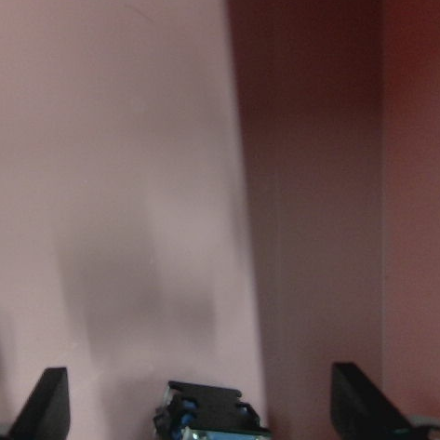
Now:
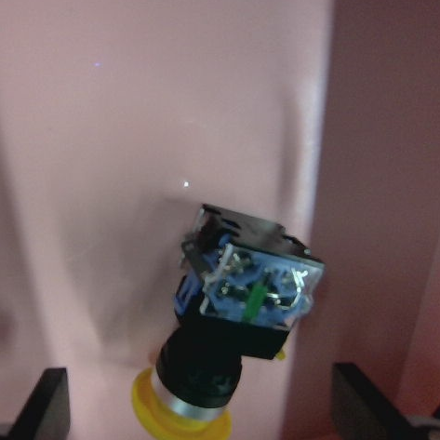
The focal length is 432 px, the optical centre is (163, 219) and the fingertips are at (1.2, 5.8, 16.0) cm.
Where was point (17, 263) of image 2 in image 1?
out of view
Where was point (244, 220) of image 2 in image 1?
[203, 393]
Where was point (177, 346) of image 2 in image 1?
out of view
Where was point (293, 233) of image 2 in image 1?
[248, 397]
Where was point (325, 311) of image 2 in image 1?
out of view
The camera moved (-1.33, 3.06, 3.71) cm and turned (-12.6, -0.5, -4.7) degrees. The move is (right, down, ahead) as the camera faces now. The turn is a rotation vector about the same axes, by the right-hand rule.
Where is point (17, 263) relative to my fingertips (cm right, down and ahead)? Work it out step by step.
In image 1: out of view, so can't triangulate
Depth by eye ≈ 14.2 cm
Right of the camera = (x − centre x) × depth ÷ focal length = (17 − 163) × 14.2 ÷ 432 = -4.8 cm
Down from the camera = (y − centre y) × depth ÷ focal length = (263 − 219) × 14.2 ÷ 432 = 1.4 cm
Offset = (right, down, depth) − fingertips = (-4.8, 1.4, 14.2) − (1.2, 5.8, 16.0) = (-6.0, -4.4, -1.8) cm
Between the fingers? no
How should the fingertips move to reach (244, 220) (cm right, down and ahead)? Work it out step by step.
In image 1: (203, 393)
Lens distortion: small
Corrected for the turn = (203, 393) rotated by (12.6, 0.5, 4.7) degrees = (194, 293)
Parallax in y = 293 − 220 = 73 px
Pixels from centre = 293 − 219 = 74 px
Depth = (focal length × move down − pixels from centre × move ahead) ÷ parallax = (432 × 3.06 − 74 × 3.71) ÷ 73 = (1321.92 − 274.54) ÷ 73 = 1047.38 ÷ 73 = 14.3 cm
Right of the camera = (x − centre x) × depth ÷ focal length = (244 − 163) × 14.3 ÷ 432 = 2.7 cm
Down from the camera = (y − centre y) × depth ÷ focal length = (220 − 219) × 14.3 ÷ 432 = 0.0 cm
Offset = (right, down, depth) − fingertips = (2.7, 0.0, 14.3) − (1.2, 5.8, 16.0) = (1.5, -5.8, -1.7) cm
Between the fingers? no
